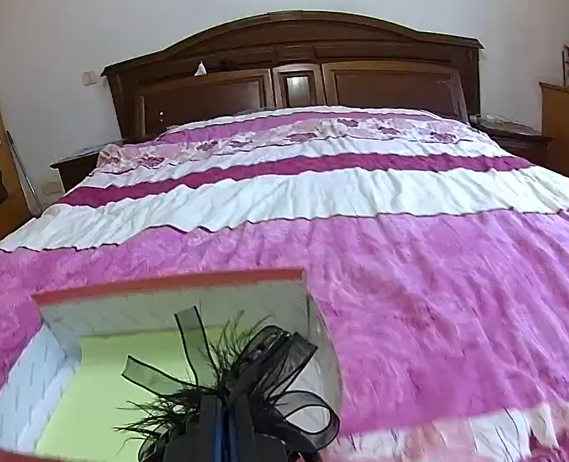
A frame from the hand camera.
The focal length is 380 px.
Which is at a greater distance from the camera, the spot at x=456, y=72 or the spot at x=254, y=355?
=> The spot at x=456, y=72.
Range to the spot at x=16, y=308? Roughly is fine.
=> 16 in.
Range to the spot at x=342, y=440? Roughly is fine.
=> 9 in.
